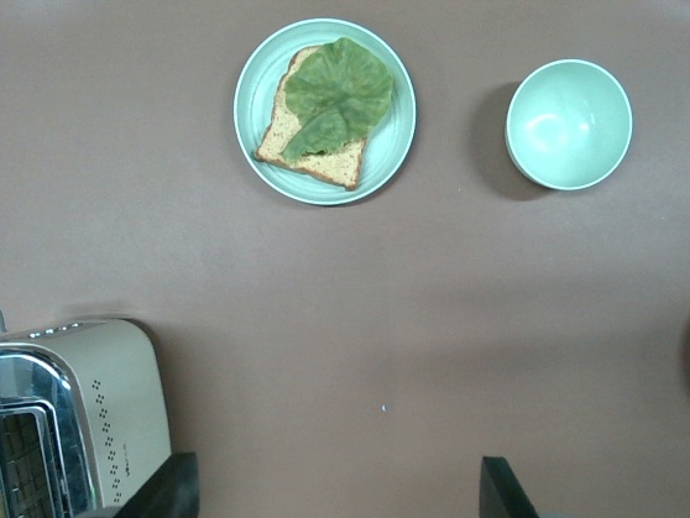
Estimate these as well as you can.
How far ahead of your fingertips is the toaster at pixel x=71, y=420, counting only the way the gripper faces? Approximately 222 millimetres
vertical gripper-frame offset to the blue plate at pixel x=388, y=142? 208 millimetres up
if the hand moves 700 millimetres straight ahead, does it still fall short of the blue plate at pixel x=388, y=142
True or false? False
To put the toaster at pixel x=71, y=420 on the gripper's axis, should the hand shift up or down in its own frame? Down
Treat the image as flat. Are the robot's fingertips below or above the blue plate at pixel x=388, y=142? Below
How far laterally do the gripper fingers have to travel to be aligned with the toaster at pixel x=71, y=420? 236 millimetres to the left
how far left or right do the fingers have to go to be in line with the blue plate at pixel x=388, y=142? 31 millimetres to the right
